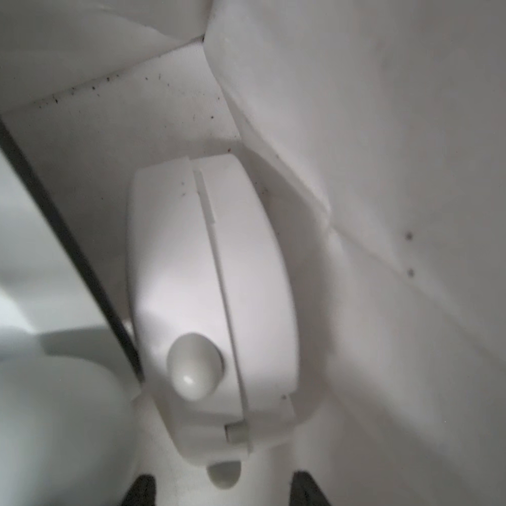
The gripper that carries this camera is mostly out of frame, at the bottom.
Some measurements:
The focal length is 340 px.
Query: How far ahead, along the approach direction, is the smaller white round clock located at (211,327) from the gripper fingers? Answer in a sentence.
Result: In the gripper's forward direction, the gap from the tips to the smaller white round clock located at (211,327) measures 2.3 cm.
